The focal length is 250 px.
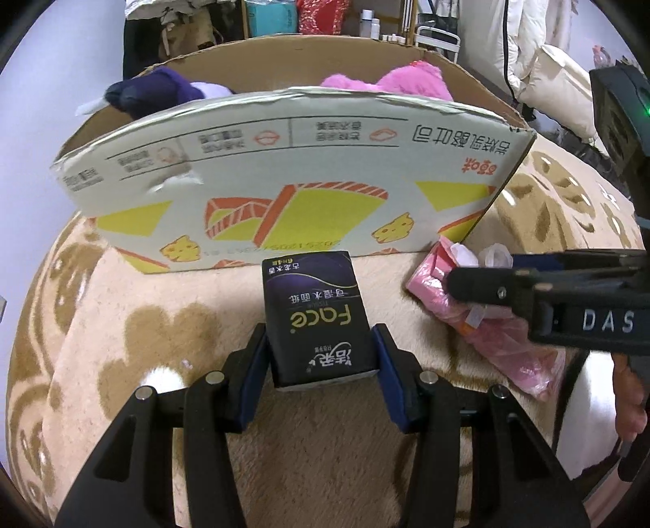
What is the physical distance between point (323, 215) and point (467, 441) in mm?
154

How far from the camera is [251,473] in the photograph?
0.091 metres

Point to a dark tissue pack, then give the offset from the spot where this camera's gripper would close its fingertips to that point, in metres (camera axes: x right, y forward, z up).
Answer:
(319, 320), offset (-0.001, -0.022, 0.010)

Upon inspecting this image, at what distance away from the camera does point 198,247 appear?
13.4 cm

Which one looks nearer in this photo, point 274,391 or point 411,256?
point 274,391

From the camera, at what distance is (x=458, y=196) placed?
0.120m

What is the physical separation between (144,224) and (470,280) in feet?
0.563

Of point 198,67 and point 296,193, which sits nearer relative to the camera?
point 296,193

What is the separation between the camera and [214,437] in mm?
49

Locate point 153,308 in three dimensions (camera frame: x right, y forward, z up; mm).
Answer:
(-113, 140, -29)

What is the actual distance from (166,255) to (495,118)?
0.626ft

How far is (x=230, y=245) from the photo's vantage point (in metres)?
0.137

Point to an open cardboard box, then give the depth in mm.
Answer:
[284,171], 96 mm

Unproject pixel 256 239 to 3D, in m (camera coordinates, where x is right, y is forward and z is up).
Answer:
(-0.036, 0.135, 0.014)

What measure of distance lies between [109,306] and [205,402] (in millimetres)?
144

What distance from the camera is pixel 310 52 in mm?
149

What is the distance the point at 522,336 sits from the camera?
10.9 cm

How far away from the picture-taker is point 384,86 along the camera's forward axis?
115 millimetres

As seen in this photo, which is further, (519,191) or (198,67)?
(519,191)
